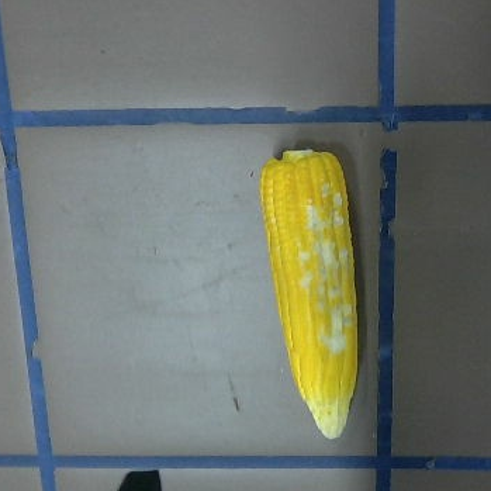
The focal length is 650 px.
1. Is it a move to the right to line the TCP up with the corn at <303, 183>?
Nope
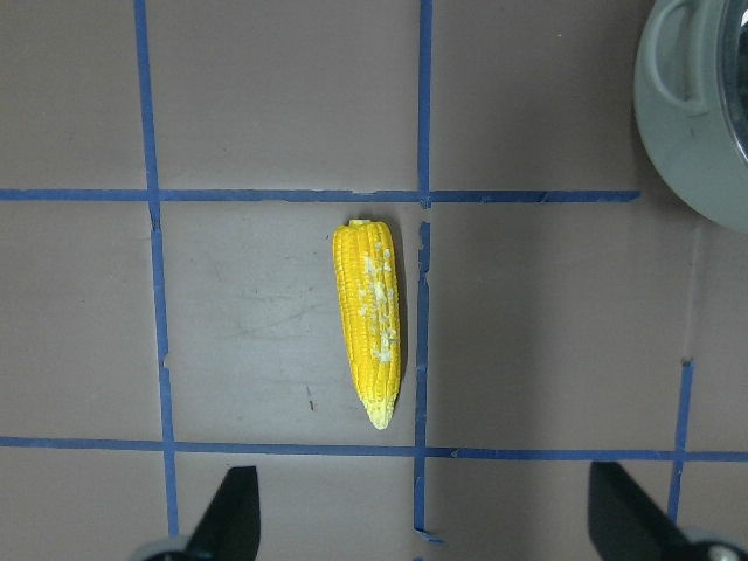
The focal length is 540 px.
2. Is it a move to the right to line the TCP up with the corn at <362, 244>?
Nope
